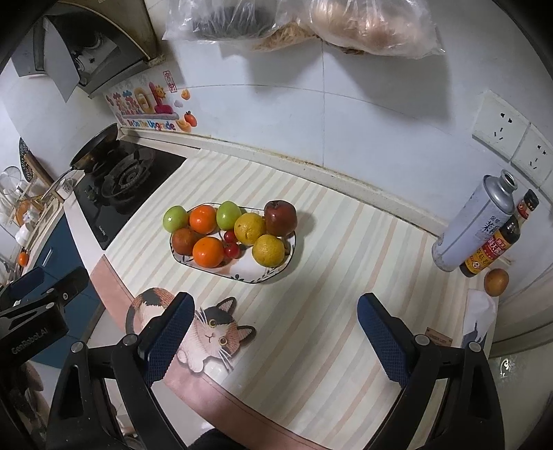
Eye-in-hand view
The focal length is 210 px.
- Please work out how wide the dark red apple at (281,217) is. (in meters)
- That'd be about 0.057 meters.
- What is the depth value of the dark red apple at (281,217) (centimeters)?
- The camera is 36.6 centimeters from the dark red apple at (281,217).
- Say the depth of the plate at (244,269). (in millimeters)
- 406 millimeters from the camera.
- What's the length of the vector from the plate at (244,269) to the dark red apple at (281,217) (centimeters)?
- Roughly 12.4 centimeters in a straight line.
